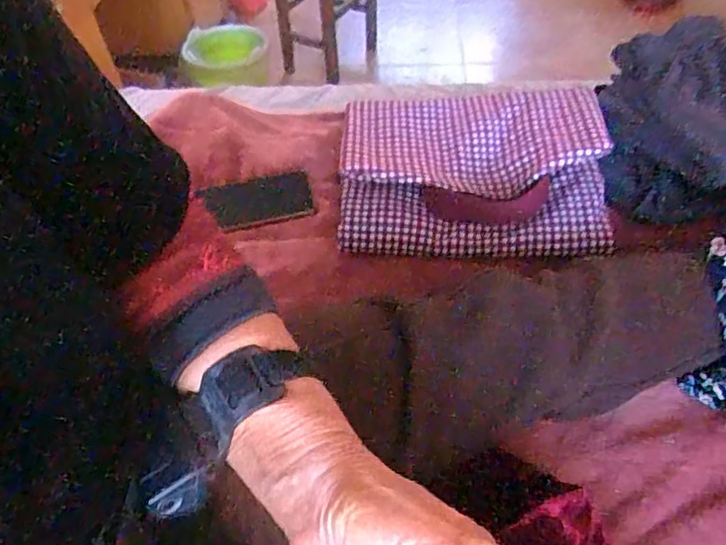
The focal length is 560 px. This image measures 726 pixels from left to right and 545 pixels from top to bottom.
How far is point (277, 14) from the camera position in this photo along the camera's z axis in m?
2.170

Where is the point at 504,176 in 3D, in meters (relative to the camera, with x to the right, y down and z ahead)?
(0.170, -0.115, 0.676)

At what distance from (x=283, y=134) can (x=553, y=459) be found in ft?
1.845

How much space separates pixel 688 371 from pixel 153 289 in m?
0.492

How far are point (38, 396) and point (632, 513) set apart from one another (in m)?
0.472

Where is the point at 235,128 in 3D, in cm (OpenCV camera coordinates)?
(-18.8, -21.2, 83.2)

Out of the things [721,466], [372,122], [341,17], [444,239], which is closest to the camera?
[721,466]

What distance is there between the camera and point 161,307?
0.307m

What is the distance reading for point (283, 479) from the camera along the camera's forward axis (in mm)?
275

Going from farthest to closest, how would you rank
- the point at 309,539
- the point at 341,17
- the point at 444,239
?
the point at 341,17 > the point at 444,239 > the point at 309,539

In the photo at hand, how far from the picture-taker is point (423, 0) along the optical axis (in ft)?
7.567

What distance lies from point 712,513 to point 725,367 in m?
0.134

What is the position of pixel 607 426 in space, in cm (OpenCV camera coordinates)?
(22.6, 14.2, 52.2)

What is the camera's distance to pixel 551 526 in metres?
0.423

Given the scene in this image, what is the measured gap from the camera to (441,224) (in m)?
0.663

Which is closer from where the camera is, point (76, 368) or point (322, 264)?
point (76, 368)

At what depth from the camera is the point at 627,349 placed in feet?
1.788

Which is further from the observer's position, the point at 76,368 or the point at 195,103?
the point at 195,103

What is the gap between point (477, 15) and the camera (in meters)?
2.222

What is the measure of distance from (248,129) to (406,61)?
5.182 feet

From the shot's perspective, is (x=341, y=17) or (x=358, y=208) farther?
(x=341, y=17)

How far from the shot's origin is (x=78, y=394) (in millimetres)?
280

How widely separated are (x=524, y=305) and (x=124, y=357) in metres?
0.421
